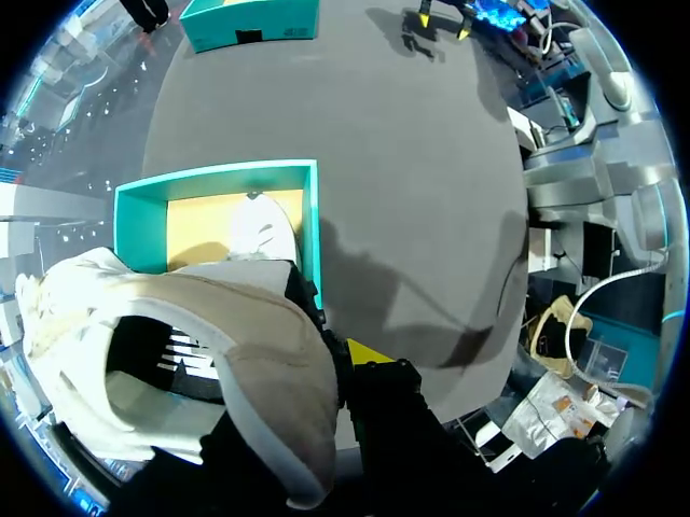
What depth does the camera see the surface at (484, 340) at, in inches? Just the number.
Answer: 19.2
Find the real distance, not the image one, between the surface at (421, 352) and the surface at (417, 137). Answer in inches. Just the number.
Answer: 18.4
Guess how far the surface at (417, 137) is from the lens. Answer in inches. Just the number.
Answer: 16.3
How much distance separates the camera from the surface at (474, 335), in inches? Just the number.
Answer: 18.8
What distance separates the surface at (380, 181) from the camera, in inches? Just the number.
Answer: 16.0
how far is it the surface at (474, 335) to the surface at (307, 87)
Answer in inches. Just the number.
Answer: 27.1
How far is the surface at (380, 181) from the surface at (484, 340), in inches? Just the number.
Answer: 19.2
